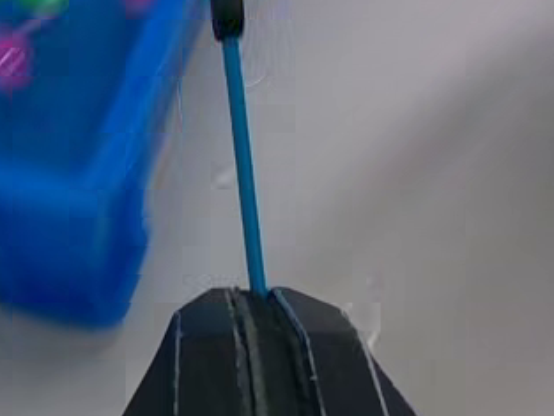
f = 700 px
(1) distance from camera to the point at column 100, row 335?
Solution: About 0.220 m.
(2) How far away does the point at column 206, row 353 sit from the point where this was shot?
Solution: Maybe 0.070 m.
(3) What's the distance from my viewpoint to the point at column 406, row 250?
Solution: It's roughly 0.259 m from the lens.
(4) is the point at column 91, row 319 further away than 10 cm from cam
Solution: yep
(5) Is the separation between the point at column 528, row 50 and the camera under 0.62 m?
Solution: yep
